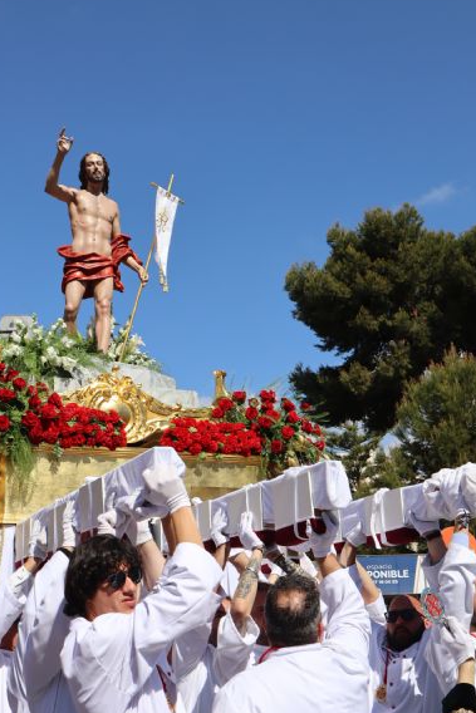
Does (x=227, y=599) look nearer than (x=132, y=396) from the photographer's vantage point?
Yes

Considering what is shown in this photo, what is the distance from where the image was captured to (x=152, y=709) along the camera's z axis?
299cm

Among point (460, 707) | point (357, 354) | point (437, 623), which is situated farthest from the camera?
point (357, 354)

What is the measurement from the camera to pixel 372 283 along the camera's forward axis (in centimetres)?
2464

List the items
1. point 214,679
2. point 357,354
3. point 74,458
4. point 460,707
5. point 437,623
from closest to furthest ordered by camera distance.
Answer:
point 460,707 < point 437,623 < point 214,679 < point 74,458 < point 357,354

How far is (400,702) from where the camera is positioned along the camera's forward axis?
14.1ft

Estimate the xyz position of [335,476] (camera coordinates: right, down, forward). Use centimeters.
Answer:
(43, 52, 403)

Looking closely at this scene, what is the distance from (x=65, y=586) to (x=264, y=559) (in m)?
2.12

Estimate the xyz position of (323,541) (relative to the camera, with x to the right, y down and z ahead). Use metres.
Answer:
(0.37, 0.81, 4.04)

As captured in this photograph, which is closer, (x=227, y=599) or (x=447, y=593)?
(x=447, y=593)

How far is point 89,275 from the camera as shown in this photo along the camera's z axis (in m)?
11.3

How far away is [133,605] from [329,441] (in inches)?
828

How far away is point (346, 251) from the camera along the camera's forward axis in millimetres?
25490

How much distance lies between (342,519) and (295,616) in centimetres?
223

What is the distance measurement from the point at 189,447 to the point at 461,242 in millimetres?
18026

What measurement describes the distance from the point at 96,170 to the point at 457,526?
8922mm

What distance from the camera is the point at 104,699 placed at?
2827 millimetres

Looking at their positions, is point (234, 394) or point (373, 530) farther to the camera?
point (234, 394)

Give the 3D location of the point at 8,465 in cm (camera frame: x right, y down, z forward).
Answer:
(-222, 105, 892)

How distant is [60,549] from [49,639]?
2.29 feet

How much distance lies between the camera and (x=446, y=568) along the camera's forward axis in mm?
3206

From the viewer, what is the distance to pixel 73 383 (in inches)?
380

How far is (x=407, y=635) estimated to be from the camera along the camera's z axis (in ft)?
14.6
